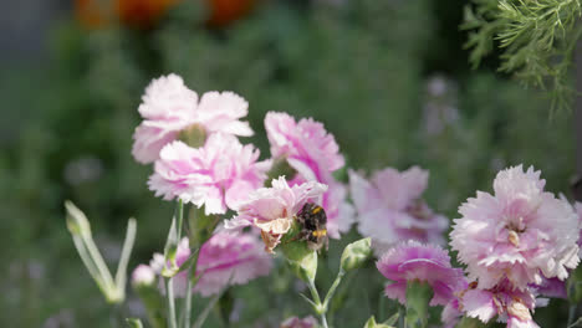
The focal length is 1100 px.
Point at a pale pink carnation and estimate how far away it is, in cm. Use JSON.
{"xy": [516, 232], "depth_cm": 33.4}
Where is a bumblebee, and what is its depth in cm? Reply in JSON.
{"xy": [312, 225], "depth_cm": 35.9}
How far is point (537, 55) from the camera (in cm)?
39.5
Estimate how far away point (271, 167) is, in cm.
39.0
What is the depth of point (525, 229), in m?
0.336
